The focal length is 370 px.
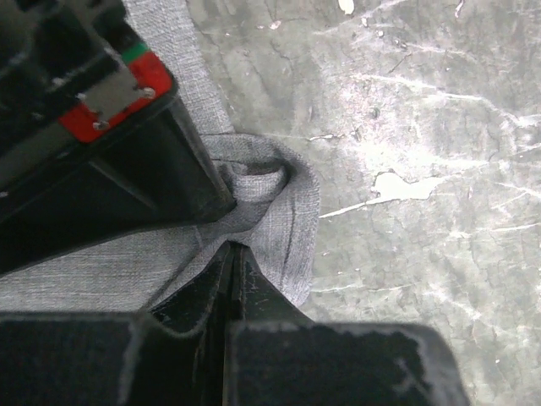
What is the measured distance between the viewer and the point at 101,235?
11.1 cm

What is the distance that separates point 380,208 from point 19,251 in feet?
0.473

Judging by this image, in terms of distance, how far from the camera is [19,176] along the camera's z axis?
62mm

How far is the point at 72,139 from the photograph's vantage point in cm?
6.4

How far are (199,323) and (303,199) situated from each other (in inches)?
3.89

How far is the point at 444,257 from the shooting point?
0.189m

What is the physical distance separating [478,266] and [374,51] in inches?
4.86

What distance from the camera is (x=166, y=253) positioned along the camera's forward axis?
0.544 feet

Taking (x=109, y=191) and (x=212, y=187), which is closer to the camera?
(x=109, y=191)

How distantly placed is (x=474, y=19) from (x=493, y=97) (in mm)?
35

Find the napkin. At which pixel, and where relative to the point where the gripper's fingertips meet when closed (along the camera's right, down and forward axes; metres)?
(279, 216), offset (0.018, -0.013, 0.010)

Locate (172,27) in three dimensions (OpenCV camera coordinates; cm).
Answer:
(-3.7, -6.5, 13.4)

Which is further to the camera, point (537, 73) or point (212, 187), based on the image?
point (537, 73)

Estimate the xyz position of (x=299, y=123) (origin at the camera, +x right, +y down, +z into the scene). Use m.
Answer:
(0.012, -0.034, 0.155)

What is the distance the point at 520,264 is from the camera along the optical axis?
19.8 cm

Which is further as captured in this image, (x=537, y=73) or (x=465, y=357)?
(x=465, y=357)

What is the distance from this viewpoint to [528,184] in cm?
18.3

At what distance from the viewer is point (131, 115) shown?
2.72 inches
